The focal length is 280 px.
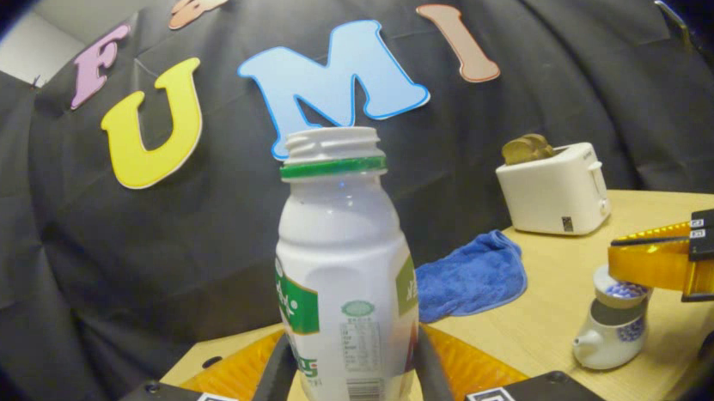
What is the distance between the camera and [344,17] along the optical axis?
0.603 metres

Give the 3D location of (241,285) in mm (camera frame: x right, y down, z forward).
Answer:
(-257, 213, 545)

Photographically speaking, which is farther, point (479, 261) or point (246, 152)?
point (246, 152)

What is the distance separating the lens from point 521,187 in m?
0.508

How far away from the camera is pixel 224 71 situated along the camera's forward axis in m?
0.571

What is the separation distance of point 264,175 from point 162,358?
0.675m

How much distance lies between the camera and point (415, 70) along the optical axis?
600 mm

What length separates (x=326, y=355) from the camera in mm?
91

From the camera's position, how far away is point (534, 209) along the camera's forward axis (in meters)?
0.489

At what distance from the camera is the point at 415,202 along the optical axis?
0.578 m

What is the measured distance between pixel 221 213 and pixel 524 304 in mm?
601

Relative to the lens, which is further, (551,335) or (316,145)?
(551,335)

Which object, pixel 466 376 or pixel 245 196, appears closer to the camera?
pixel 466 376

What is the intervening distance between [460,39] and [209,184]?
2.615ft

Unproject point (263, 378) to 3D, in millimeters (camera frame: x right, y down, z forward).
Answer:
(-37, 81, 84)

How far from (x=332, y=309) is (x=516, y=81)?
2.727 ft

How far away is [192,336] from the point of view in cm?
53.1

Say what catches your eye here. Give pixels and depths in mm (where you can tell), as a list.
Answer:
- lid (625, 290)
- white bottle (346, 274): 87 mm
